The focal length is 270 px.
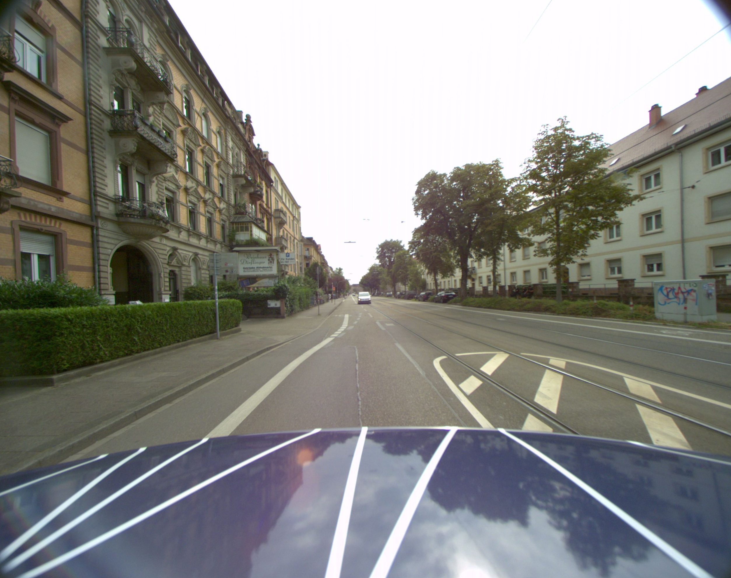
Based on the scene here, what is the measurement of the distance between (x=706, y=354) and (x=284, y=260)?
57.4 feet

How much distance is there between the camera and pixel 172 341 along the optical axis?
724 cm

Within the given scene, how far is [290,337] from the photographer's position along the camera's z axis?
10413mm

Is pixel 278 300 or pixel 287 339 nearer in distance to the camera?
pixel 287 339

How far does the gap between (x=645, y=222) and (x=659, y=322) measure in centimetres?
1478

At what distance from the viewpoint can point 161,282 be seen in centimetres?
1446

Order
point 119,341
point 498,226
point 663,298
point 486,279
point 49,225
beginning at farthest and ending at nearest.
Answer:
point 486,279 → point 498,226 → point 663,298 → point 49,225 → point 119,341

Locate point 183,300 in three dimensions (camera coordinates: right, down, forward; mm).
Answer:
(-11269, 713, 16495)

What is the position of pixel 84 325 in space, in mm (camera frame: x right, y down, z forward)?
(-5240, 685, 4936)

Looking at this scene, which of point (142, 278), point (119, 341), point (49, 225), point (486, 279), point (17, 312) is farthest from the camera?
point (486, 279)

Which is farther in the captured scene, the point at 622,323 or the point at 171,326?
the point at 622,323

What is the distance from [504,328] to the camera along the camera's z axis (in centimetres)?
1066

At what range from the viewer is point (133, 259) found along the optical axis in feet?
47.4

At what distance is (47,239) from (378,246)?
59551mm

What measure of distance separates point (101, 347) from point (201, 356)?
7.18 ft

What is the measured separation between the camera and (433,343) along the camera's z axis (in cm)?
836

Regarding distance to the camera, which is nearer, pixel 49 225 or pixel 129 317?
pixel 129 317

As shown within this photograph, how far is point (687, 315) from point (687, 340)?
10.7 feet

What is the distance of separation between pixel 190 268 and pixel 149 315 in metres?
12.7

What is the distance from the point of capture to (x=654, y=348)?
655 cm

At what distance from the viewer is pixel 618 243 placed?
70.4 ft

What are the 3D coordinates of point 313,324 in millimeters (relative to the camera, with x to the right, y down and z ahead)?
(-2926, 1990, 14892)

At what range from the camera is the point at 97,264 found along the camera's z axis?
35.8ft
